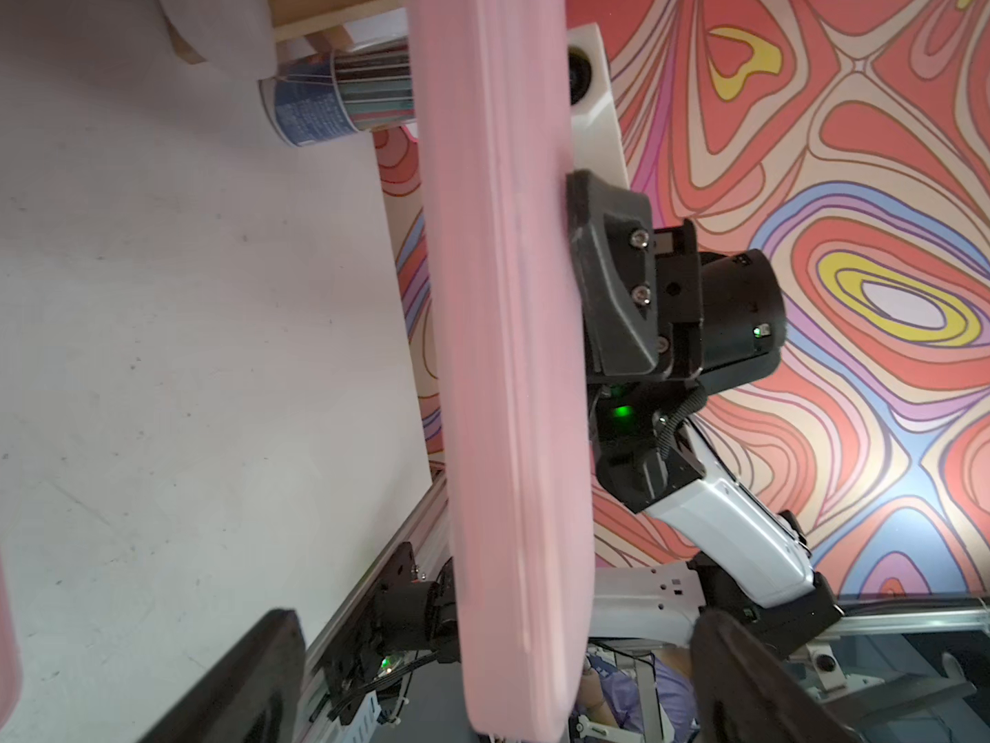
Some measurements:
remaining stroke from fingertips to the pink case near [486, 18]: 4.1 cm.
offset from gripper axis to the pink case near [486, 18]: Left by 0.4 cm and up by 10.5 cm.
